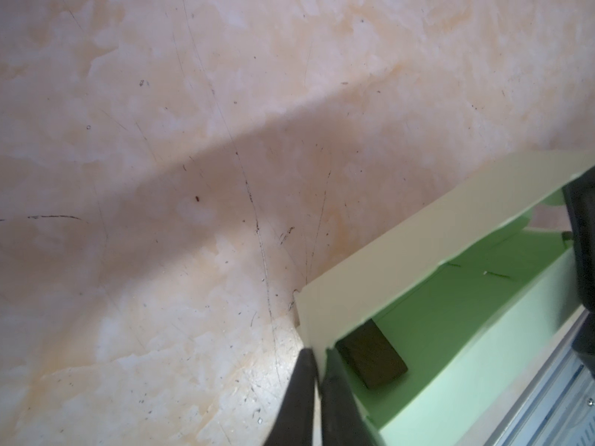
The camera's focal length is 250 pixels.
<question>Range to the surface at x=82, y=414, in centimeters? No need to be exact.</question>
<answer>16 cm</answer>
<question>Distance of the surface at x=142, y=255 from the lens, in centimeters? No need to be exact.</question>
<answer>17 cm</answer>
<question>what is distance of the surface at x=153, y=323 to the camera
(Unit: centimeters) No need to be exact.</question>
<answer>17 cm</answer>
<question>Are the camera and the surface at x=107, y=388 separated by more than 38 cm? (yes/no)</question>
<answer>No</answer>
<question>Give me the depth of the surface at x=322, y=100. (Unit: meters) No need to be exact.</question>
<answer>0.21 m</answer>
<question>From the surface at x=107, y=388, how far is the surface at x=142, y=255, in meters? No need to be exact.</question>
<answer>0.08 m</answer>
